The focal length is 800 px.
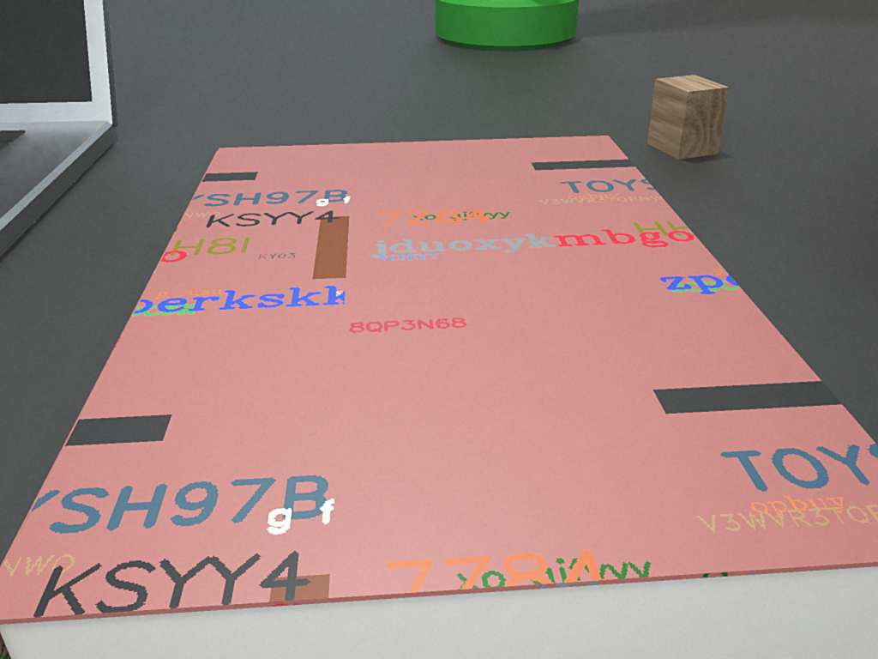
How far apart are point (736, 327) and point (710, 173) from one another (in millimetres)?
203

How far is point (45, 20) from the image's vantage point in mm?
399

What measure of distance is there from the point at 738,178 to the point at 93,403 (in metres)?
0.30

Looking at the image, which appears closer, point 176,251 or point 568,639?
point 568,639

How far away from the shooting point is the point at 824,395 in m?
0.16

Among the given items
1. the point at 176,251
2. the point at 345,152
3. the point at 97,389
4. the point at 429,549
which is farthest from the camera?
the point at 345,152

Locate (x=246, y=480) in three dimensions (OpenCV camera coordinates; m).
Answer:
(-0.033, 0.026, 0.140)

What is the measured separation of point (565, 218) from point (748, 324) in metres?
0.07

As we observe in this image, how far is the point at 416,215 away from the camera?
0.24m

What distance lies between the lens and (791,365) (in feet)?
0.56

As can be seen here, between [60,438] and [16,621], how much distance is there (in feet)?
0.31

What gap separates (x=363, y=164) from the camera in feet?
0.93

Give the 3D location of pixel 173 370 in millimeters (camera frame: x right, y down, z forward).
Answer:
(-56, 9, 170)

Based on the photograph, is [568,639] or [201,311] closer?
[568,639]

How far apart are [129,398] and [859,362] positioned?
0.636 feet

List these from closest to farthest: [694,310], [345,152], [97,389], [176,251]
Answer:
[97,389] → [694,310] → [176,251] → [345,152]

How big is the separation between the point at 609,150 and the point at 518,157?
0.113 ft

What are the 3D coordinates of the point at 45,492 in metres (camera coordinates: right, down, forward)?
(-0.067, 0.028, 0.137)

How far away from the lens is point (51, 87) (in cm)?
40.3

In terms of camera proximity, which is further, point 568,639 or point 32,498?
point 32,498

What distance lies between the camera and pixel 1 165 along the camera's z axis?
348 mm

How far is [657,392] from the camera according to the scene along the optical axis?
0.16 metres

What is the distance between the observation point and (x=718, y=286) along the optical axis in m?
0.20
